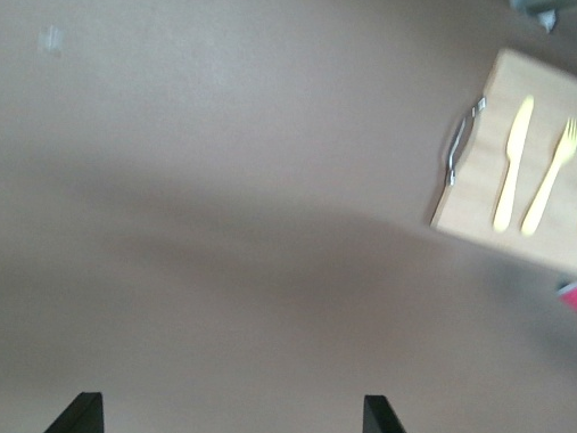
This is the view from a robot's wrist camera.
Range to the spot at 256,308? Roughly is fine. 23 inches.
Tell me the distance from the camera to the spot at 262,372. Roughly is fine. That's 24 inches.
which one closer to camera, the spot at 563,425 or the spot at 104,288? It looks like the spot at 104,288 is nearer.
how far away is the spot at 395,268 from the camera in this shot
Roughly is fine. It's about 25 inches away.
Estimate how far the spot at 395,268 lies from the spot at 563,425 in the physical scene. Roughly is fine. roughly 18 inches
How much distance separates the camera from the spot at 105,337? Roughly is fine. That's 22 inches.
